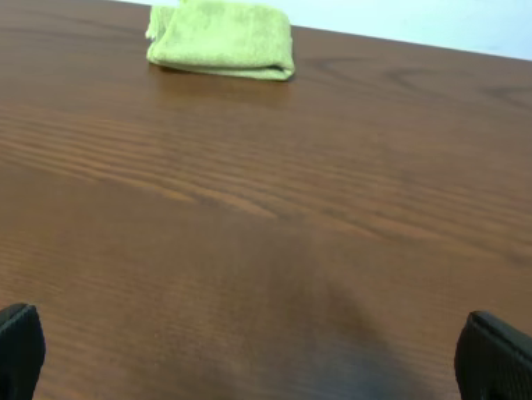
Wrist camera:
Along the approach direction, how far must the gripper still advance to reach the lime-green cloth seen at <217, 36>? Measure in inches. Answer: 16.4 inches.
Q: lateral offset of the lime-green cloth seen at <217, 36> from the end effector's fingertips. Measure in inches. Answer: Left 1.2 inches.
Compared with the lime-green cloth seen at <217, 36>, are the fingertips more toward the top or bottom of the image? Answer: Bottom.
